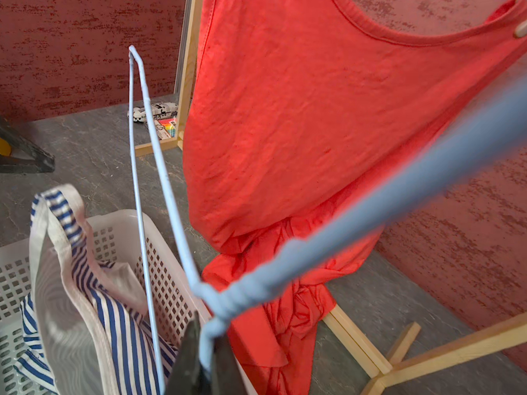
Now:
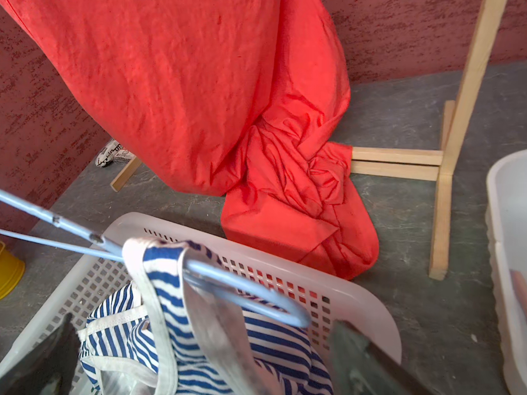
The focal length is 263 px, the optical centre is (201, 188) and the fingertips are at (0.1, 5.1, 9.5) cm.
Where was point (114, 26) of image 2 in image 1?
[260, 105]
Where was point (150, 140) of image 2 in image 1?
[210, 190]
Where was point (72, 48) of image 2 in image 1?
[220, 98]
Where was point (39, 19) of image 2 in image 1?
[218, 64]
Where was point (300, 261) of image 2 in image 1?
[244, 365]
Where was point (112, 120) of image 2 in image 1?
[198, 159]
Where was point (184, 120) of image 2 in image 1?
[245, 197]
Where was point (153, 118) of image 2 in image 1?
[226, 179]
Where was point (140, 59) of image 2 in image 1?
[255, 138]
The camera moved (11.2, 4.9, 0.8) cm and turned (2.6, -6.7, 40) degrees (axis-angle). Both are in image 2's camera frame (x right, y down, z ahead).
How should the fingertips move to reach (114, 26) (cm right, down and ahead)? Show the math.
Match in image 1: (260, 105)
Lens distortion: small
Without the rotation = (260, 105) rotated by (-2.6, 6.7, -40) degrees = (225, 87)
Shift in x = 225 - 114 = 111 px
Pixels from centre = 225 - 201 = 24 px
Depth = (focal length × move right - pixels from centre × move ahead) / shift = (263 × 11.2 - 24 × 0.8) / 111 = (2945.6 - 19.2) / 111 = 2926.4 / 111 = 26.4 cm
Right of the camera ≈ -8.7 cm
Down from the camera ≈ -15.2 cm
Offset = (right, down, depth) - fingertips = (-8.7, -15.2, 26.4) - (0.1, 5.1, 9.5) = (-8.8, -20.3, 16.9) cm
If I closed now, would that point be between the fingertips? no
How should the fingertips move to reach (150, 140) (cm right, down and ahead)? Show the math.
Match in image 1: (210, 190)
Lens distortion: small
Without the rotation = (210, 190) rotated by (-2.6, 6.7, -40) degrees = (242, 184)
Shift in x = 242 - 150 = 92 px
Pixels from centre = 242 - 201 = 41 px
Depth = (focal length × move right - pixels from centre × move ahead) / shift = (263 × 11.2 - 41 × 0.8) / 92 = (2945.6 - 32.8) / 92 = 2912.8 / 92 = 31.7 cm
Right of the camera ≈ -6.1 cm
Down from the camera ≈ -5.5 cm
Offset = (right, down, depth) - fingertips = (-6.1, -5.5, 31.7) - (0.1, 5.1, 9.5) = (-6.2, -10.6, 22.2) cm
If I closed now, would that point be between the fingertips? no
